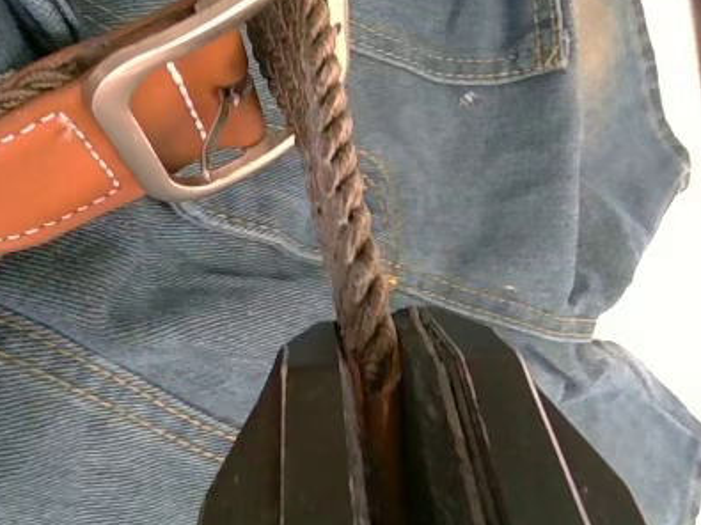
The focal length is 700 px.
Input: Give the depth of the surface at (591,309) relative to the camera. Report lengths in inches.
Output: The surface at (591,309) sits about 12.5 in away.
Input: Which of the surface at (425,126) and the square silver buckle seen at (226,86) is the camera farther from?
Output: The surface at (425,126) lies farther out.
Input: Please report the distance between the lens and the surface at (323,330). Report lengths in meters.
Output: The camera is 0.086 m from the surface at (323,330).
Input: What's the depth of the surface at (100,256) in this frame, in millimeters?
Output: Roughly 154 mm from the viewpoint.
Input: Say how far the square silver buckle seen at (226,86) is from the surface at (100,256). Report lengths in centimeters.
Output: Approximately 6.1 cm.
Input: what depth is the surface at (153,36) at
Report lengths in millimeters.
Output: It's 98 mm away.
